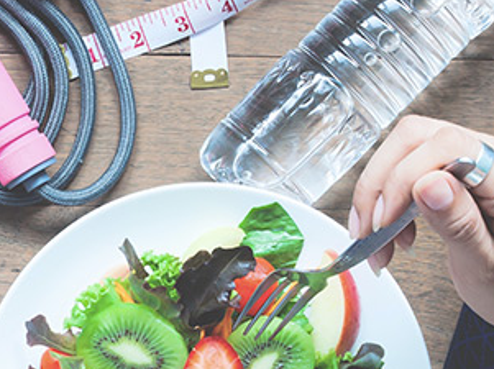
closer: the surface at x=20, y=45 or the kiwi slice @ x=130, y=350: The kiwi slice @ x=130, y=350.
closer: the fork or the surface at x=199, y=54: The fork.
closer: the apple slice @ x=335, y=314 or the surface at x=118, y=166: The apple slice @ x=335, y=314.
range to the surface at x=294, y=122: 72.4 cm.
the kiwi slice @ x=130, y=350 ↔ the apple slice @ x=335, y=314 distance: 9.7 cm.
